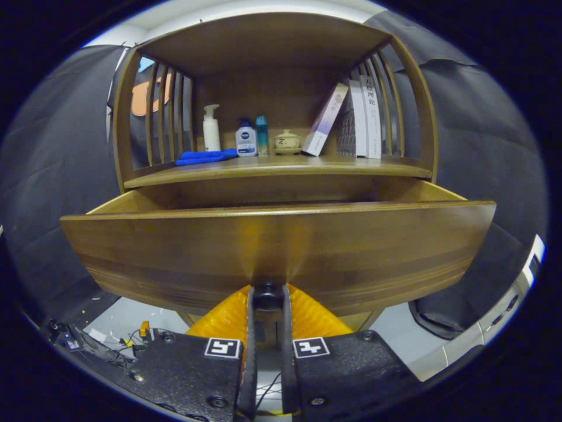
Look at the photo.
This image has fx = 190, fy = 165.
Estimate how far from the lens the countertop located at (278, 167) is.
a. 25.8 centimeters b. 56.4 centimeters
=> a
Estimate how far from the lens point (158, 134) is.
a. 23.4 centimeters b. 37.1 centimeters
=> b
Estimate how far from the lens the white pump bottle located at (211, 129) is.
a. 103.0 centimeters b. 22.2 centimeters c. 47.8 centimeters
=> c
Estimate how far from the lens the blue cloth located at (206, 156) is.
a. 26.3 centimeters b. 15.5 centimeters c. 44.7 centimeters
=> c
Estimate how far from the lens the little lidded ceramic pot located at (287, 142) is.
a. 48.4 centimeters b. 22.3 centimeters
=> a
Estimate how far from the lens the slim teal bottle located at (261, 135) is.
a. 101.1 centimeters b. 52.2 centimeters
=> b
